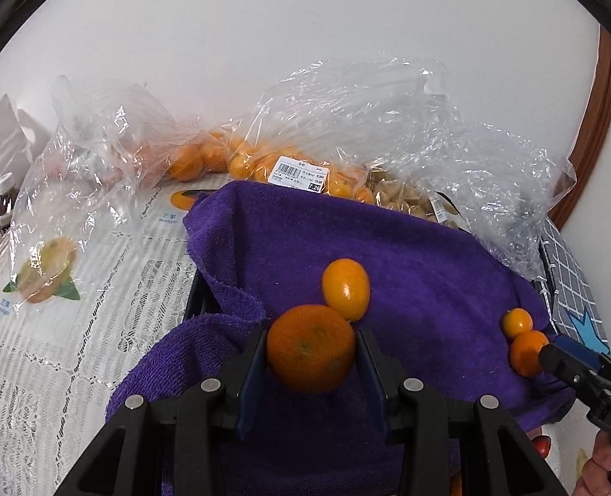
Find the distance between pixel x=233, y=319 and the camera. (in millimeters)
120 millimeters
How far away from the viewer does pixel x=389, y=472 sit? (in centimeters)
7.1 centimeters
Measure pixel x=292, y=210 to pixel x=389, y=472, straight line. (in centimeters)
19.3 centimeters
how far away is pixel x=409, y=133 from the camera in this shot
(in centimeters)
30.1 centimeters
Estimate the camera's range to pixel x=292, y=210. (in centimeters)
21.6 centimeters
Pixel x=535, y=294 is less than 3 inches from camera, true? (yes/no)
no
